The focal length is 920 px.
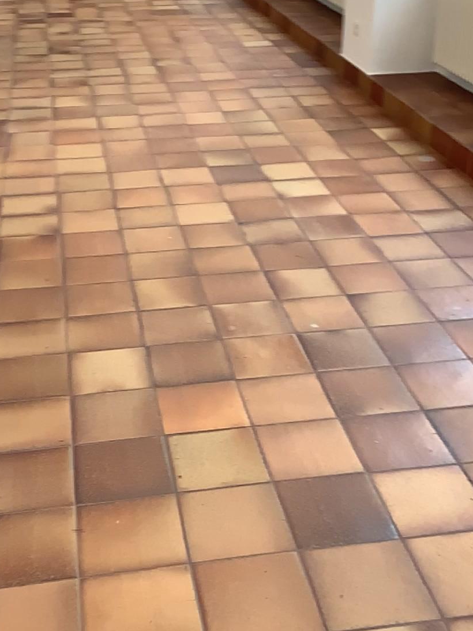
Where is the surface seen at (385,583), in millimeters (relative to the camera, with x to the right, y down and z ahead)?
(328, 590, 2024)

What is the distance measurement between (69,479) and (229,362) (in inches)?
28.3

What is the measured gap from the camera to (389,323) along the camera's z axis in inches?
123

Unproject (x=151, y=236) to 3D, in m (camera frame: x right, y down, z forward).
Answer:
(-0.35, -0.32, 3.77)

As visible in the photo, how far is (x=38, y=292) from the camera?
10.8 feet

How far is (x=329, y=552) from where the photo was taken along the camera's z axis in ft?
6.93

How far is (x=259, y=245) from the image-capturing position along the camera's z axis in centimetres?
370

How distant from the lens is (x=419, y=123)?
502 cm

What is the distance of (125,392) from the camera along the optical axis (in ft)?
8.90

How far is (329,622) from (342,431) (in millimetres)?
714

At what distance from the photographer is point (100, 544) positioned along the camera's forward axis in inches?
84.0

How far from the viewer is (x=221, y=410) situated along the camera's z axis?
2.63m

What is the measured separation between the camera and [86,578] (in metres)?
2.03

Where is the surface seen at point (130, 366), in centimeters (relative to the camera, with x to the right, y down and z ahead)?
(-33, 16, 285)

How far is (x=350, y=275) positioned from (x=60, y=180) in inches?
65.1
